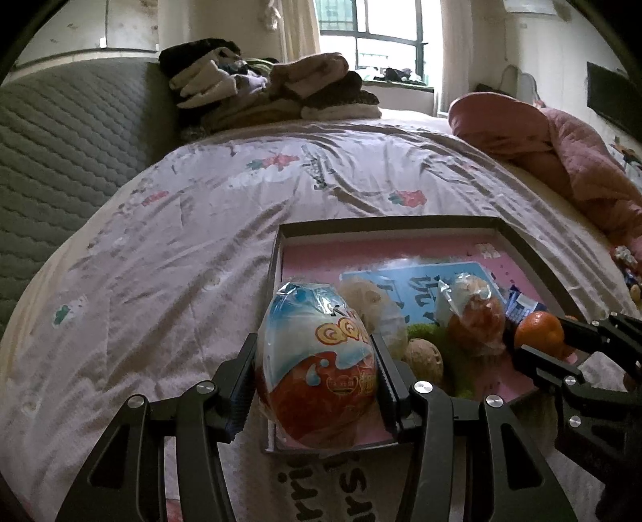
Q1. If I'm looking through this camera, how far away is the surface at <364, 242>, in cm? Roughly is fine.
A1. 28 cm.

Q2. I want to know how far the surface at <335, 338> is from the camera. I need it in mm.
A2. 83 mm.

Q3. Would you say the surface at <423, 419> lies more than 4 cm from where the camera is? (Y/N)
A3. Y.

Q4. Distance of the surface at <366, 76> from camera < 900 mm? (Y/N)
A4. N.

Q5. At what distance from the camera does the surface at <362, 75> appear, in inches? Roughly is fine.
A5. 84 in.

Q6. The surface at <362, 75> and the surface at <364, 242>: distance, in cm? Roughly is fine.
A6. 296 cm.

